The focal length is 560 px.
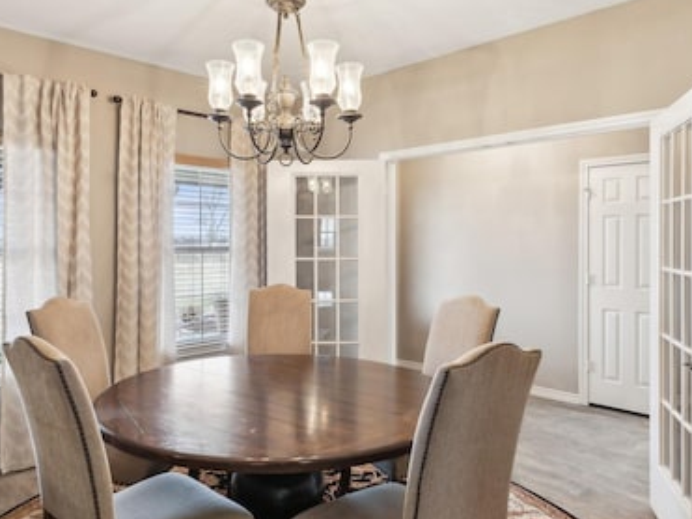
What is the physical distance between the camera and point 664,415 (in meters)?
2.76

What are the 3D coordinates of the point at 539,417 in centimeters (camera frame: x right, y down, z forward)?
(146, 119, 447)

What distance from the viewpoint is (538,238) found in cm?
506

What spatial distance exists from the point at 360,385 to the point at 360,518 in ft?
2.24

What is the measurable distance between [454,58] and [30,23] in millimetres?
2615

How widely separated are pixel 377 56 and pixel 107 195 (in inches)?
80.0

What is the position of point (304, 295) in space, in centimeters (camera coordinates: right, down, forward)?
(-26, 21, 335)

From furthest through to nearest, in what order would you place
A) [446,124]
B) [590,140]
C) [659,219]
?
[590,140]
[446,124]
[659,219]

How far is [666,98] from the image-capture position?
113 inches

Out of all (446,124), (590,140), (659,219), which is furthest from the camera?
(590,140)

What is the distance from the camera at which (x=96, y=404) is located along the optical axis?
205 cm

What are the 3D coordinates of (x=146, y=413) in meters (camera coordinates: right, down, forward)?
(-0.71, 0.54, 1.93)

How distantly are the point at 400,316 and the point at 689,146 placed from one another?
12.2 ft

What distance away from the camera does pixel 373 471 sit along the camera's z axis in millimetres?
3286

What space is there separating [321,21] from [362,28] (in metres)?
0.27

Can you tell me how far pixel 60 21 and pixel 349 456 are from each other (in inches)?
113

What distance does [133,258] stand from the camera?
11.7 ft

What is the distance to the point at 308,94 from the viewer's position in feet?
6.94

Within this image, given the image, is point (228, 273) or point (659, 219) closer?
point (659, 219)

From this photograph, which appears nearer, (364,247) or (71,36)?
(71,36)

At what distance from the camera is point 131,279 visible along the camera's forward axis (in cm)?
356

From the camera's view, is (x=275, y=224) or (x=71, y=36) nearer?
(x=71, y=36)

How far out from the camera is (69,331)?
2436 millimetres
